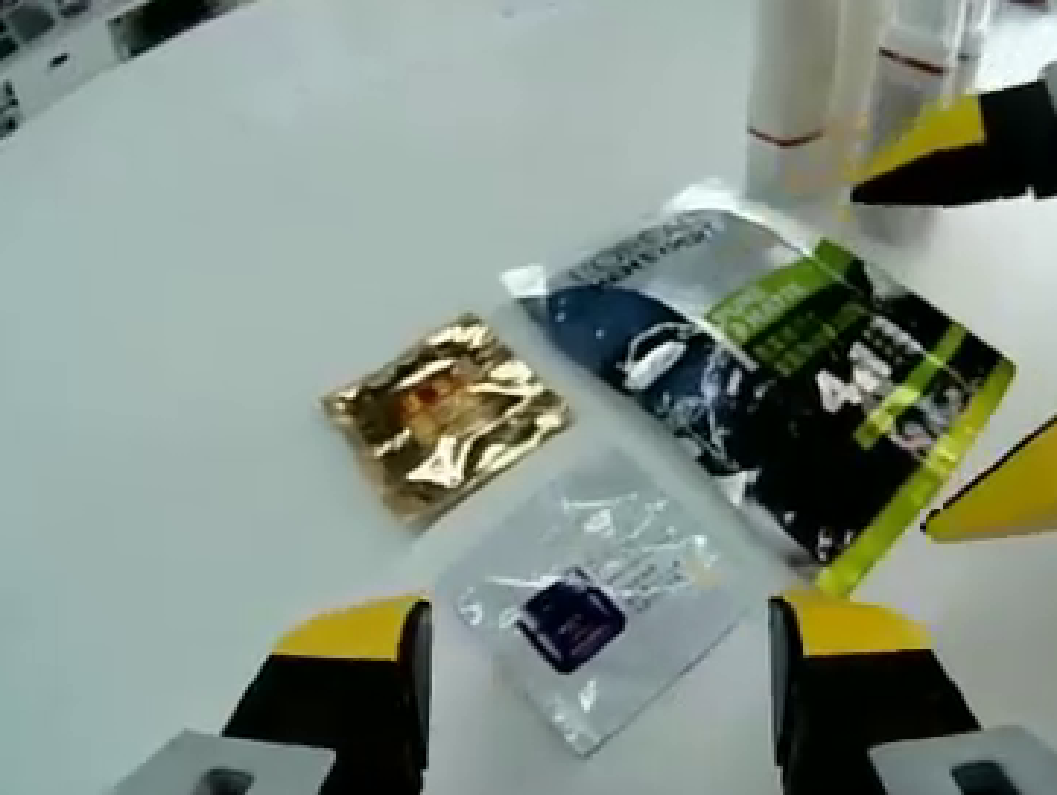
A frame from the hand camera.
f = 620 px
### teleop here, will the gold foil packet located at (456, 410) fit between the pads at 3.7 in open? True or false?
true

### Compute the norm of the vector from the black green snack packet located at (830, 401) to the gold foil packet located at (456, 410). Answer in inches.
4.7

